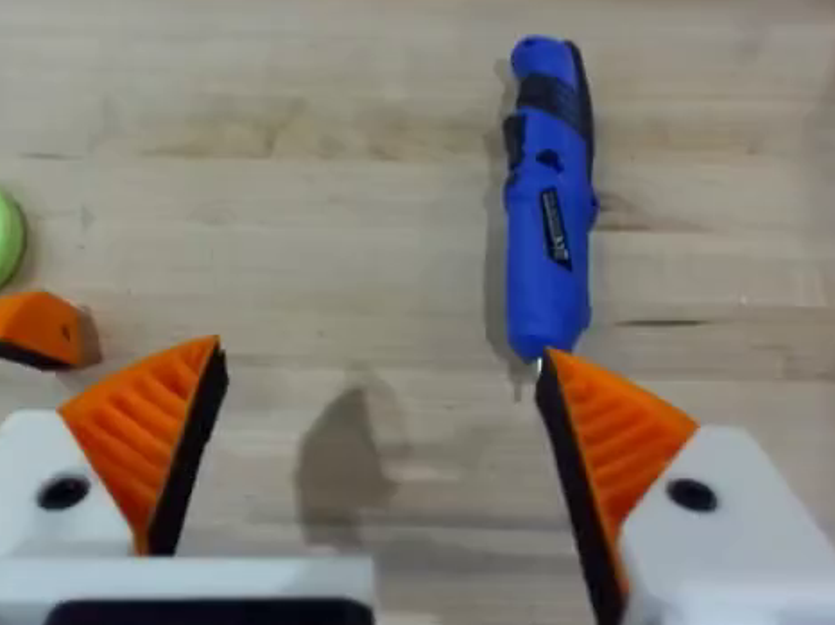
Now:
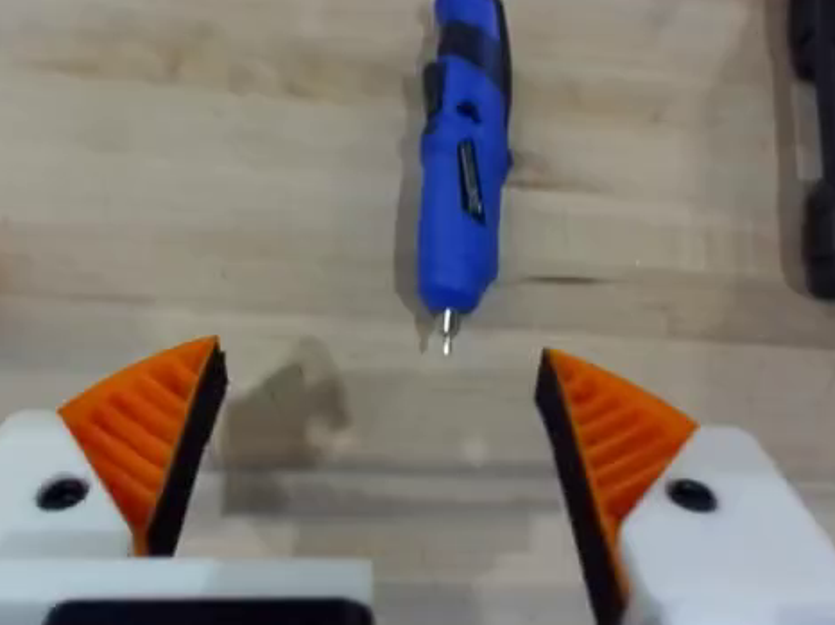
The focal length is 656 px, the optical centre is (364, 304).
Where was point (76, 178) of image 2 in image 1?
[186, 250]
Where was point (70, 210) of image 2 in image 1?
[182, 279]
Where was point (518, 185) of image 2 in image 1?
[610, 228]
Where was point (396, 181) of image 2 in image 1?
[483, 233]
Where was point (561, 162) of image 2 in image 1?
[653, 202]
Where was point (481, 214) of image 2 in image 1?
[567, 259]
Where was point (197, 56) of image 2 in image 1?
[291, 131]
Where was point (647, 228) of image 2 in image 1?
[752, 263]
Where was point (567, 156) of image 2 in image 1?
[658, 196]
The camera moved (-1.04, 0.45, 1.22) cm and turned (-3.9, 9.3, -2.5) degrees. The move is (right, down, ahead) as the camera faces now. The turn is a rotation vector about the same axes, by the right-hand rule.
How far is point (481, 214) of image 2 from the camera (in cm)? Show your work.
Same point in image 1: (567, 259)
Lens distortion: small
Without the rotation = (567, 259) rotated by (3.9, -9.3, 2.5) degrees = (459, 223)
Shift in x = 459 − 481 = -22 px
Pixels from centre = 459 − 364 = 95 px
Depth = (focal length × move right − pixels from centre × move ahead) / shift = (656 × (-1.04) − 95 × 1.22) / (-22) = (-682.24 − 115.9) / (-22) = -798.14 / (-22) = 36.3 cm
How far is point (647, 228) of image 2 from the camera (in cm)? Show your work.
Same point in image 1: (752, 263)
Lens distortion: small
Without the rotation = (752, 263) rotated by (3.9, -9.3, 2.5) degrees = (624, 236)
Shift in x = 624 − 647 = -23 px
Pixels from centre = 624 − 364 = 260 px
Depth = (focal length × move right − pixels from centre × move ahead) / shift = (656 × (-1.04) − 260 × 1.22) / (-23) = (-682.24 − 317.2) / (-23) = -999.44 / (-23) = 43.5 cm
